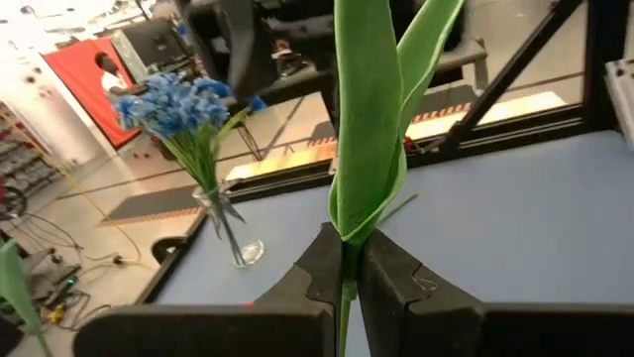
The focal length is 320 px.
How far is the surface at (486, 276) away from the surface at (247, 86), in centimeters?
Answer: 33.3 cm
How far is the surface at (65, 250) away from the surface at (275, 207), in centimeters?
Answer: 315.2 cm
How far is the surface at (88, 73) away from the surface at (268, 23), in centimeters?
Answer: 569.9 cm
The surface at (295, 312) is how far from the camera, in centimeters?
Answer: 3.5 cm
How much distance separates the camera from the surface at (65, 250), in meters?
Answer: 2.842 m
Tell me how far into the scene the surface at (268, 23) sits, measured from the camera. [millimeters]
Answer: 221 mm
